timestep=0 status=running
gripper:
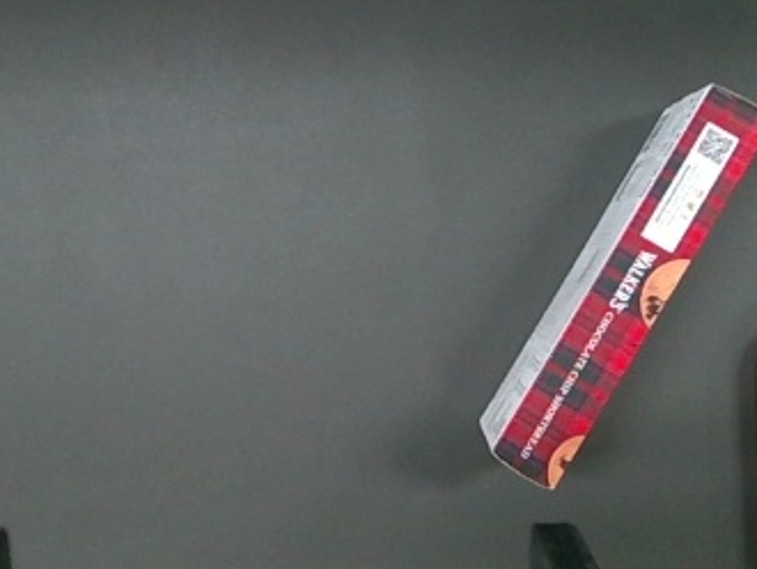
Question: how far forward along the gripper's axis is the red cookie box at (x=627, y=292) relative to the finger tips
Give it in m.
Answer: 0.32 meters

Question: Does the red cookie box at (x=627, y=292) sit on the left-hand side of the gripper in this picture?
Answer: no

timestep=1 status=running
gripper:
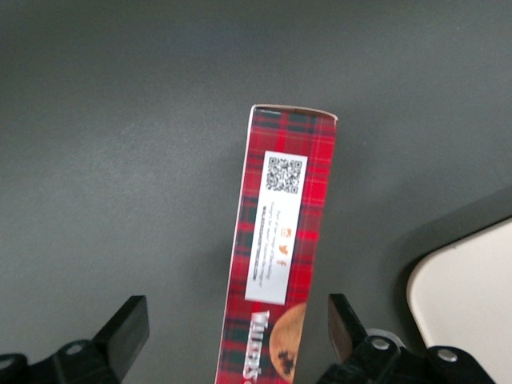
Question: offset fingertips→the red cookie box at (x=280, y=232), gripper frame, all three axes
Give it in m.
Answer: right 0.02 meters, up 0.04 meters, back 0.01 meters

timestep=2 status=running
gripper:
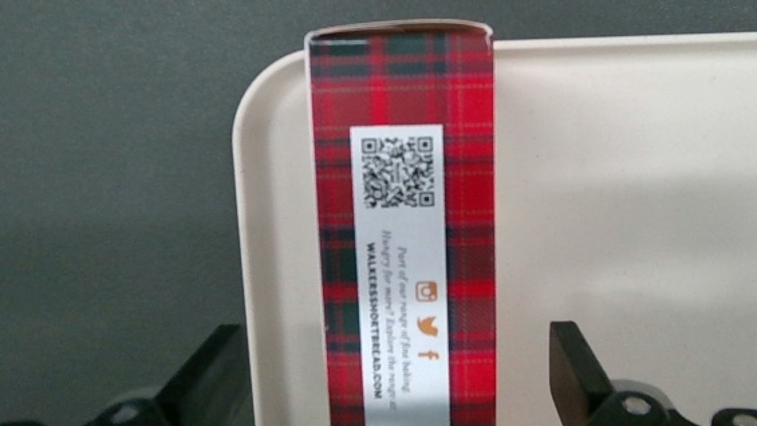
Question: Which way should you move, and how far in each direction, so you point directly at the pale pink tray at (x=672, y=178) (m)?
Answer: right 0.10 meters, up 0.04 meters

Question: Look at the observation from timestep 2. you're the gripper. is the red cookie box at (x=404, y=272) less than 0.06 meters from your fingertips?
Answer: yes

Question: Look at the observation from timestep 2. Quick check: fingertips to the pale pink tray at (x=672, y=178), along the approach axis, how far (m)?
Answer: 0.04 meters

